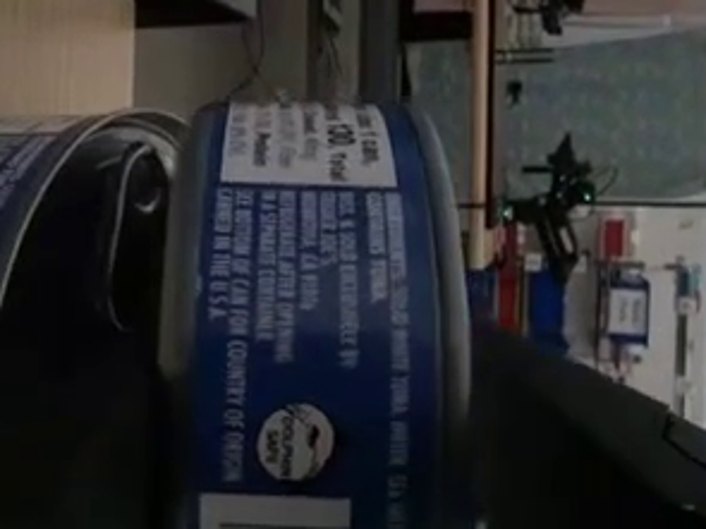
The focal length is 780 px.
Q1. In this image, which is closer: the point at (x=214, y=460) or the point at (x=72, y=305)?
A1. The point at (x=214, y=460)

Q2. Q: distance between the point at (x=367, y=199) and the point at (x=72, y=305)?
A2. About 4.8 cm

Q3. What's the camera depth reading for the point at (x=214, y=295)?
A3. About 8.6 cm

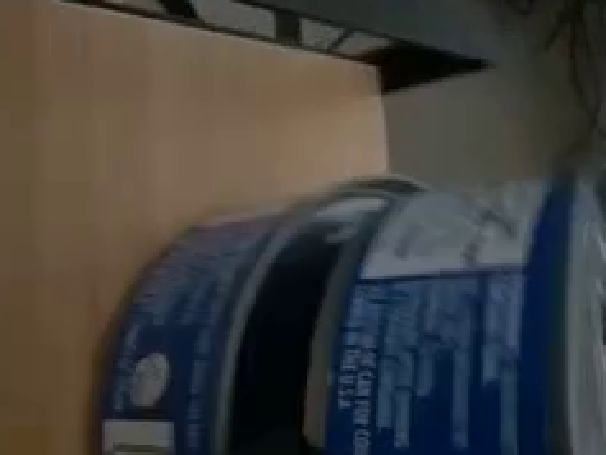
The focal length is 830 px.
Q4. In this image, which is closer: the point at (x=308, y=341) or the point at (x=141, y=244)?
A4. The point at (x=308, y=341)

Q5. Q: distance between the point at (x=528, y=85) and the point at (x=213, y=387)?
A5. About 234.0 cm

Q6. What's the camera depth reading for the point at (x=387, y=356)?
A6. About 10.4 cm

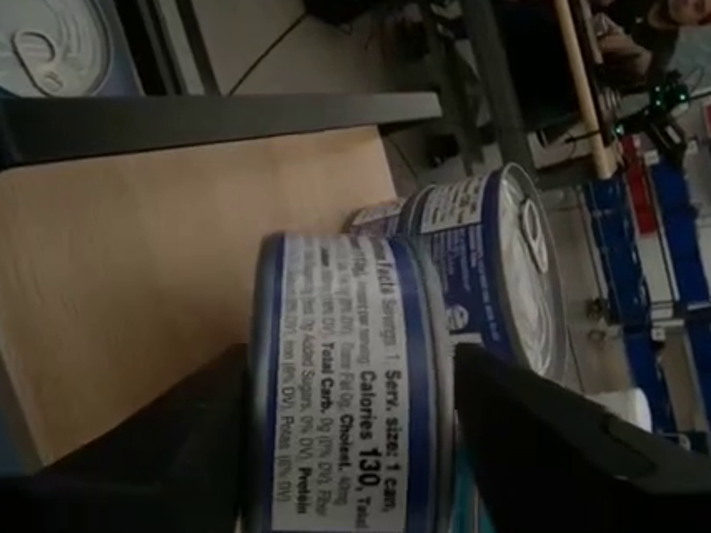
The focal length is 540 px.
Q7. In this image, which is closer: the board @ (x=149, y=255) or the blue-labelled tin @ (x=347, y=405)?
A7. The blue-labelled tin

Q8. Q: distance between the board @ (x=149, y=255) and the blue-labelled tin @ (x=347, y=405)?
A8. About 8.0 cm

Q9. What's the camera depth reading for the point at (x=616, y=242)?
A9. About 438.8 cm

